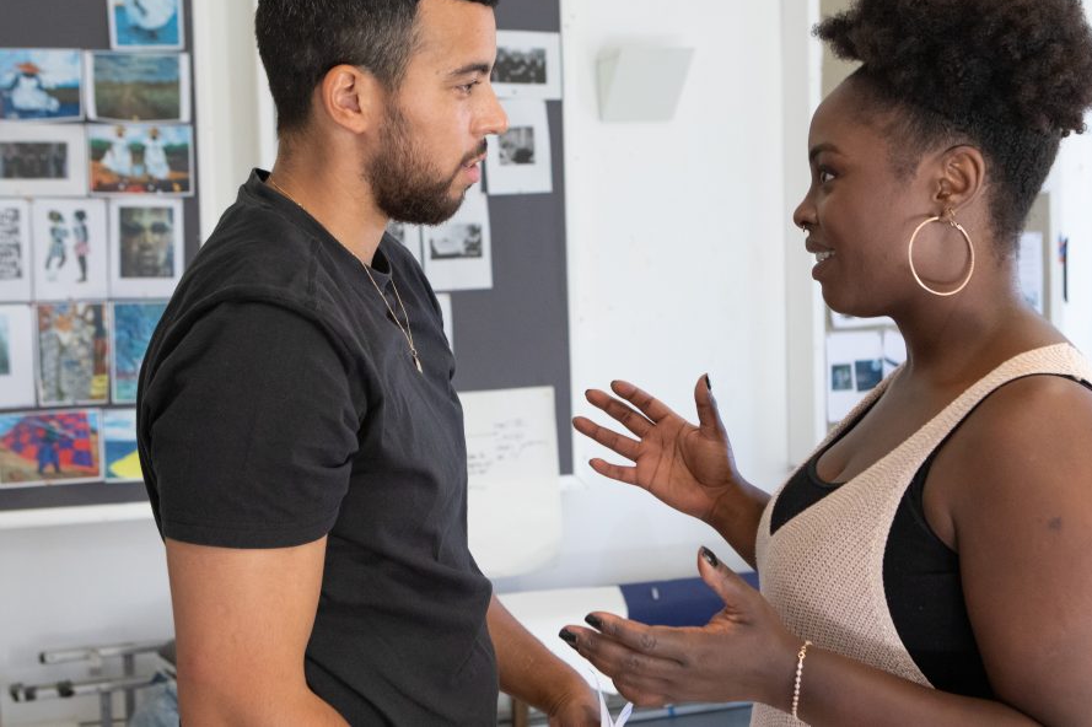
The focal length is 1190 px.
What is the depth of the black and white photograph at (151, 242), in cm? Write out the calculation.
Edge pixels: (146, 197), (146, 298)
Actual span ≈ 28.3 cm
Apparent span = 298 - 197 = 101 px
Depth = focal length × actual span / apparent span = 1190 × 28.3 / 101 = 333.4 cm
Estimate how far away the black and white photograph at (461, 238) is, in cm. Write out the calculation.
Edge pixels: (474, 186), (480, 290)
Actual span ≈ 31.4 cm
Apparent span = √((480 - 474)² + (290 - 186)²) = 104 px
Depth = focal length × actual span / apparent span = 1190 × 31.4 / 104 = 359.3 cm
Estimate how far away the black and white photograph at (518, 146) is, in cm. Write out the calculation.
Edge pixels: (518, 97), (518, 195)
Actual span ≈ 29.7 cm
Apparent span = 195 - 97 = 98 px
Depth = focal length × actual span / apparent span = 1190 × 29.7 / 98 = 360.6 cm
